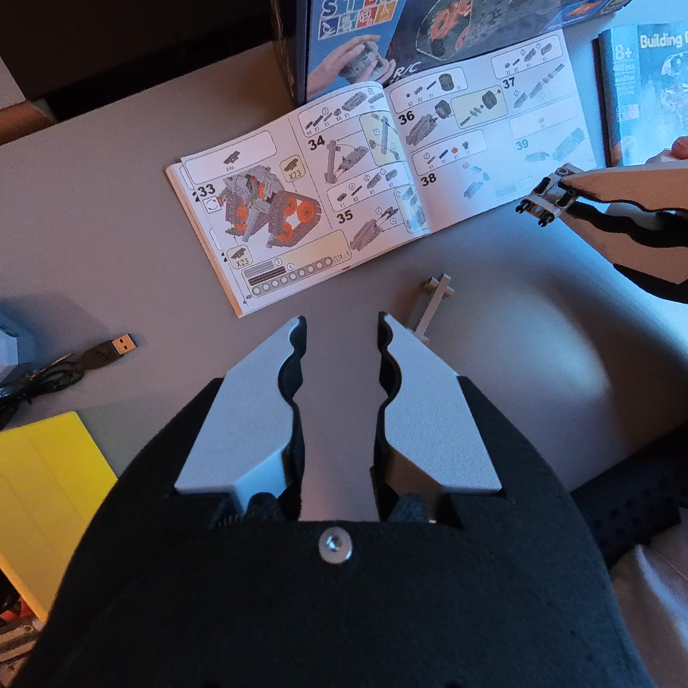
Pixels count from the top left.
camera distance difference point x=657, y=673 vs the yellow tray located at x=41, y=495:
5.7 cm.
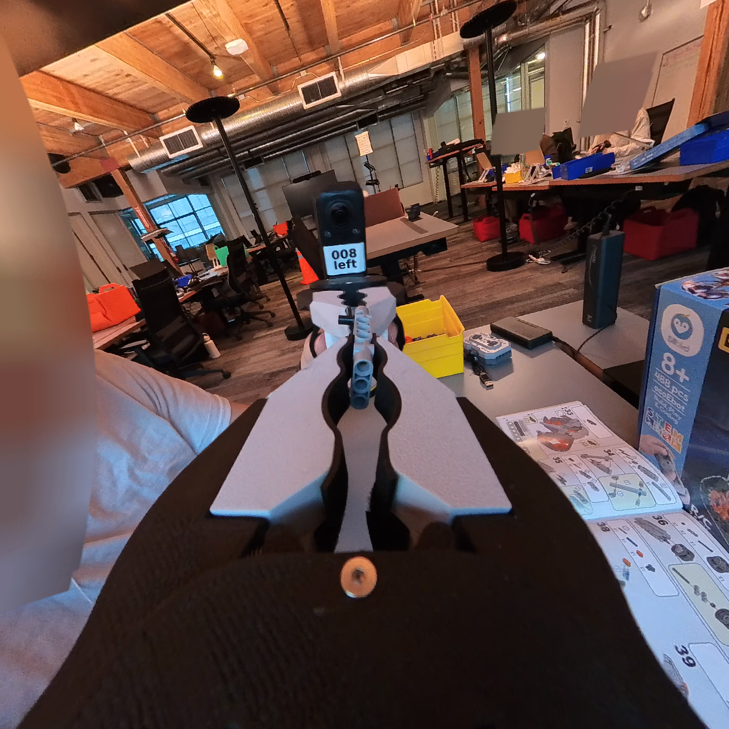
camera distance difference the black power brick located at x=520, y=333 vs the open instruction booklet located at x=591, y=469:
29.0 cm.
